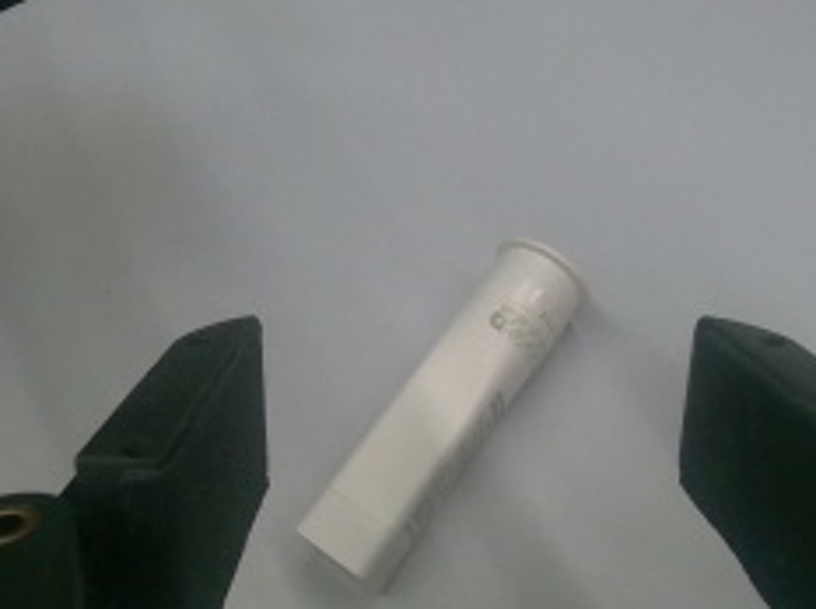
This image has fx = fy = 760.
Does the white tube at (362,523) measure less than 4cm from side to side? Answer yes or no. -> yes
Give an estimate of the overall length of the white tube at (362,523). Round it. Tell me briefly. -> I'd guess 9cm.
